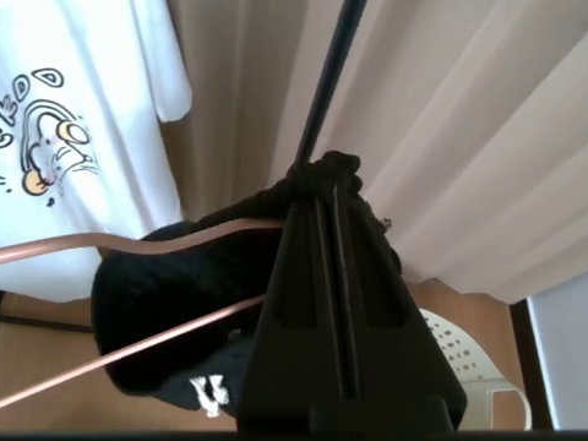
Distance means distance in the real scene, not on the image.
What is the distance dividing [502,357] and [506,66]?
1.117 metres

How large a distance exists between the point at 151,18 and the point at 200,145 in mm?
297

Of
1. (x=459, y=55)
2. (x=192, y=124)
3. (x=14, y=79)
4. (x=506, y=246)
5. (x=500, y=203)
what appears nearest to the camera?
(x=14, y=79)

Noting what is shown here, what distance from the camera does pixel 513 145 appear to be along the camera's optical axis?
2.419ft

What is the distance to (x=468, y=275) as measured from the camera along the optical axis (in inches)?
53.50

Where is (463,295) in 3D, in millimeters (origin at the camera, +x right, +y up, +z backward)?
(633, -280, -1477)

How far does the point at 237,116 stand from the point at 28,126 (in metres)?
0.410

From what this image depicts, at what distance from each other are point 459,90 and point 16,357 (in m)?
1.279

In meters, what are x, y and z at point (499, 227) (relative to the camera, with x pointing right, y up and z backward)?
(0.540, -0.017, -1.041)

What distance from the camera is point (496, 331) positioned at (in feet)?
4.672

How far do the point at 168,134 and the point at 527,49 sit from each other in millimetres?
619

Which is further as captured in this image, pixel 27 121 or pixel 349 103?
pixel 349 103

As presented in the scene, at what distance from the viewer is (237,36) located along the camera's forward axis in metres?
0.678

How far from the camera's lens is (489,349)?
1.379 meters

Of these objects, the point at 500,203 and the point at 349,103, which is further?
the point at 500,203

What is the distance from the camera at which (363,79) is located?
0.710 metres

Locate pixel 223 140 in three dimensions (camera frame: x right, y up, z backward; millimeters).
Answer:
(-155, 177, -873)

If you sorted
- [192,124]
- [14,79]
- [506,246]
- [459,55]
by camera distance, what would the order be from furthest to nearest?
[506,246]
[192,124]
[459,55]
[14,79]

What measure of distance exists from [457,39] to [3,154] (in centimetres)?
63.0

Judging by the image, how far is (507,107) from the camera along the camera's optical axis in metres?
0.660

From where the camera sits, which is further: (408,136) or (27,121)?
(408,136)

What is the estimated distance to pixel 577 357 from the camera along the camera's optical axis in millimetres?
1164

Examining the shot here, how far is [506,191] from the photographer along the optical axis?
2.920 feet
